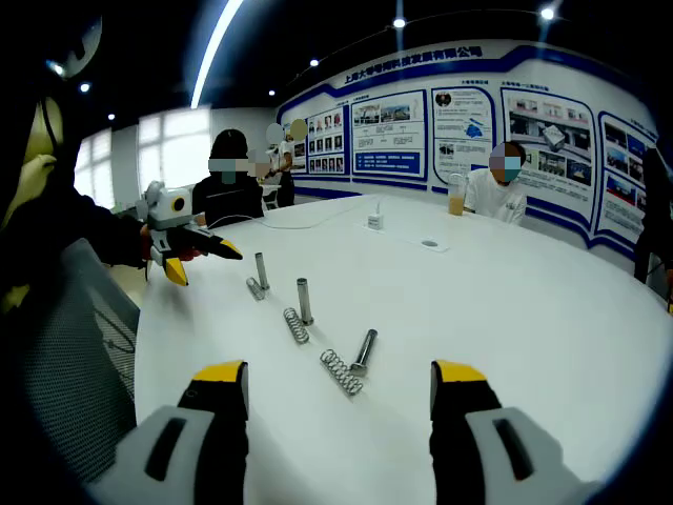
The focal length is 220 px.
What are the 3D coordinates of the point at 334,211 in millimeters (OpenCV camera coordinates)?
(-20, -184, 829)

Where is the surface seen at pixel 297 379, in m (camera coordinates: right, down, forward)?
(-0.039, 0.108, 0.179)

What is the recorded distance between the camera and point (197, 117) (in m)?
3.11

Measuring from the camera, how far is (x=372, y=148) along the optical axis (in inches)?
100.86

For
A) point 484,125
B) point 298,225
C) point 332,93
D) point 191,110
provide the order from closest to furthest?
point 298,225, point 484,125, point 332,93, point 191,110

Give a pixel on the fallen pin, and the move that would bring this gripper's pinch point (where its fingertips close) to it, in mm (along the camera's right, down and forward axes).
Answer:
(365, 348), offset (20, 23, 74)

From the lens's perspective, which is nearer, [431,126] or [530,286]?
[530,286]

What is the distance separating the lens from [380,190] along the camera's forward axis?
272.2 cm

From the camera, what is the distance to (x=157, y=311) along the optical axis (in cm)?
25.6

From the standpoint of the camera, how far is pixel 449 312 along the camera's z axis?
26.0cm

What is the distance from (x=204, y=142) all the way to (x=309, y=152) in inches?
89.60

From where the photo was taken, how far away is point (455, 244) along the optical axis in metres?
0.49

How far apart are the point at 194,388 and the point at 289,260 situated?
0.37 m

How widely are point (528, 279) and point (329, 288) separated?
39.0 cm

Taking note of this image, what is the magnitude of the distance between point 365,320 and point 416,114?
248.9cm

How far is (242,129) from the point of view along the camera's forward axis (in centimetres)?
384.4

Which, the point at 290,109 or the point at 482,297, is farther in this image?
the point at 290,109

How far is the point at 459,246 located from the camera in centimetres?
48.4
